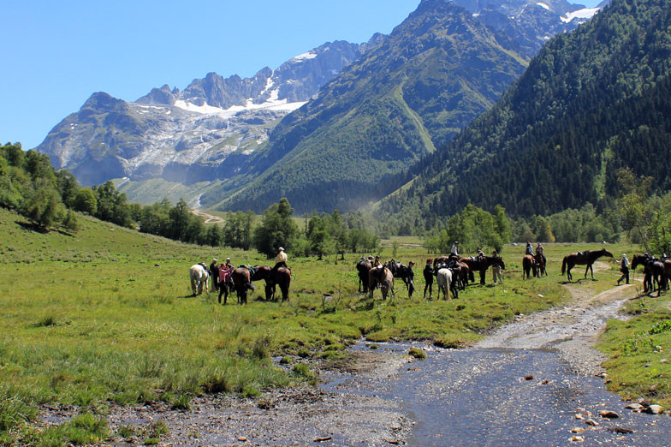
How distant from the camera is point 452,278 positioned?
46276 millimetres

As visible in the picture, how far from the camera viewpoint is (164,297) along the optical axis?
3992 centimetres

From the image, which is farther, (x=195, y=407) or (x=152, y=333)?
(x=152, y=333)

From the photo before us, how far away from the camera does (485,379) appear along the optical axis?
22.1 meters

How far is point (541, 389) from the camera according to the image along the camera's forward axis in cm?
2040

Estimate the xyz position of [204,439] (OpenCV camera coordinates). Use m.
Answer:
(-3.27, 5.39, 15.81)

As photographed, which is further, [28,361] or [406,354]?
[406,354]

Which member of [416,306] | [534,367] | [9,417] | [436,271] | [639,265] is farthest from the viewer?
[639,265]

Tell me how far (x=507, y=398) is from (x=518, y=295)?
27.8 meters

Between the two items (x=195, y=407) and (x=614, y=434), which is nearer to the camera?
(x=614, y=434)

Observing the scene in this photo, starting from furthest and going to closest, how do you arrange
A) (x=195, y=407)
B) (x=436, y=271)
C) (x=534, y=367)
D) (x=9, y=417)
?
(x=436, y=271) > (x=534, y=367) > (x=195, y=407) > (x=9, y=417)

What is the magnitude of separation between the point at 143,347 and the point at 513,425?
14.3 meters

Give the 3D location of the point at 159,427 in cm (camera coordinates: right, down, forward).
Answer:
(-439, 509, 1584)

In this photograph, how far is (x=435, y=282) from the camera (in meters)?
54.7

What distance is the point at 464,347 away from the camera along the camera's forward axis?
95.8ft

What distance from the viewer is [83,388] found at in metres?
18.1

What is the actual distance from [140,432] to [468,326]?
71.8 feet

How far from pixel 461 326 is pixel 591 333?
6757 mm

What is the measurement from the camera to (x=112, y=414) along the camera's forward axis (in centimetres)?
1708

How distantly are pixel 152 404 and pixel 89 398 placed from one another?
1761 millimetres

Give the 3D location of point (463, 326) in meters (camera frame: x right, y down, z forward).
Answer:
(7.13, 5.66, 33.67)

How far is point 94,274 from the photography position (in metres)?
63.9

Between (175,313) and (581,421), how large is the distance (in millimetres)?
22507
